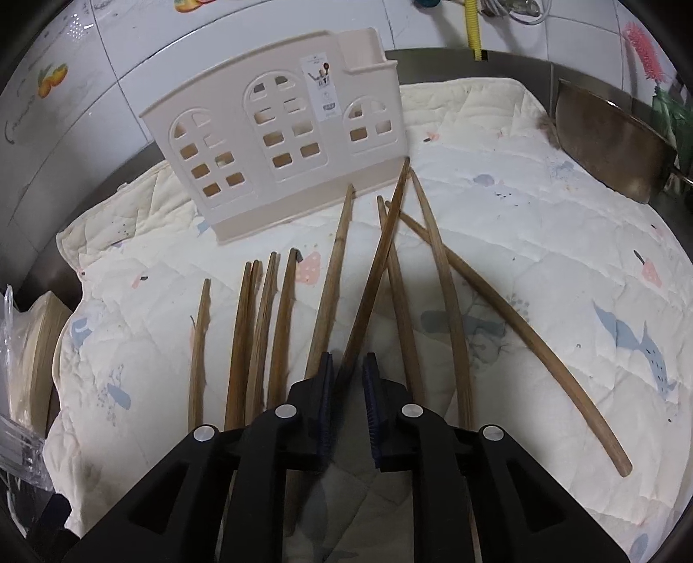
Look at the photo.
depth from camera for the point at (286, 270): 6.8 inches
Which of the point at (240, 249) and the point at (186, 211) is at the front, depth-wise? the point at (240, 249)
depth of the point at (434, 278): 5.8 inches
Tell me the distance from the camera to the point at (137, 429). 5.0 inches
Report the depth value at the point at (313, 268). 6.8 inches
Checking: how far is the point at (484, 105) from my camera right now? 10.1 inches
